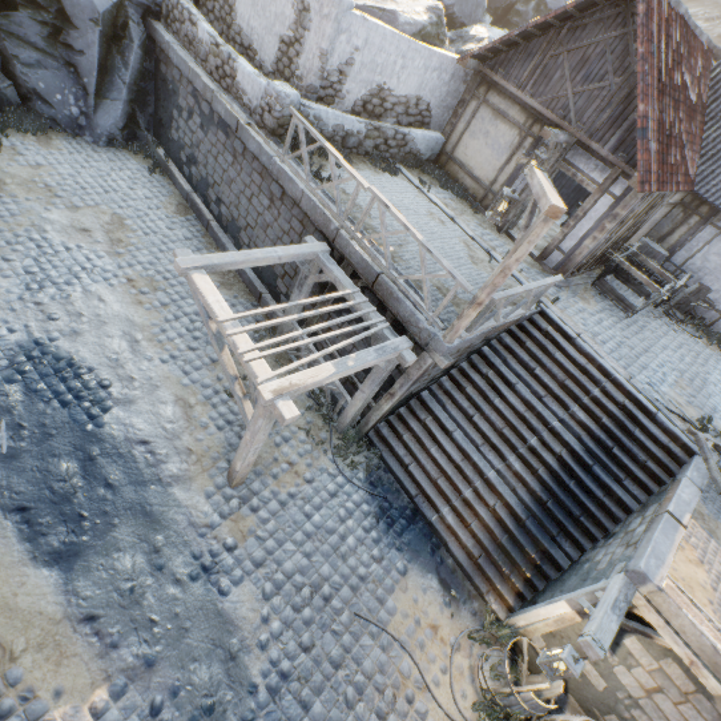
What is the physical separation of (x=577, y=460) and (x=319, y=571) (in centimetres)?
592

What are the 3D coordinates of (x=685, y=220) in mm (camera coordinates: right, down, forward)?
(10520, -4574, 14085)

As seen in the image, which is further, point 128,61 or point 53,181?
point 128,61

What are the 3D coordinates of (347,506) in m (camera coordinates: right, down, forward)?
(-0.27, 2.97, 8.82)

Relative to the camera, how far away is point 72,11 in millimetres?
11517

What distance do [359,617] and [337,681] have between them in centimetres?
99

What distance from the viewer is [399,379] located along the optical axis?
8915 millimetres

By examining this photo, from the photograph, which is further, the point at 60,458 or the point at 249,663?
the point at 60,458

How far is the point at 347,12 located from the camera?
9620mm

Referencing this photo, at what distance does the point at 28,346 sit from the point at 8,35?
9991mm

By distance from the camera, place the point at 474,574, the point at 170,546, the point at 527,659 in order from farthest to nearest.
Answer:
the point at 474,574
the point at 527,659
the point at 170,546

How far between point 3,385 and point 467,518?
30.6ft

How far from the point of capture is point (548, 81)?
10.8m

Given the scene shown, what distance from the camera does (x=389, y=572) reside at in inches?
327

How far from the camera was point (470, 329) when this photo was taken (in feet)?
26.7

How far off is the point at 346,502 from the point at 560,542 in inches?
173

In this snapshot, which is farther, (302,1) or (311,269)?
(302,1)

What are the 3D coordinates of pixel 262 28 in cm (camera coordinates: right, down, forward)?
(-263, -891, 1104)

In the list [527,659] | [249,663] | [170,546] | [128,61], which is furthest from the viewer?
[128,61]

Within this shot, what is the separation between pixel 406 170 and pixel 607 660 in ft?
40.5

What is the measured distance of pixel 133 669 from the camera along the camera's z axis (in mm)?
5918

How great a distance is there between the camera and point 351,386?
995 centimetres

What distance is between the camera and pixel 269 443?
29.4ft
